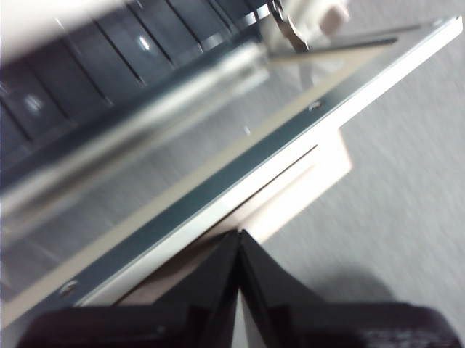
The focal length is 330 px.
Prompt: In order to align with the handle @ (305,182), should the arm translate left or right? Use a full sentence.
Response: The handle @ (305,182) lies to the gripper's right.

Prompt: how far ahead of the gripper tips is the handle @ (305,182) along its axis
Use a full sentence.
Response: The gripper's remaining advance to be level with the handle @ (305,182) is 42 millimeters.

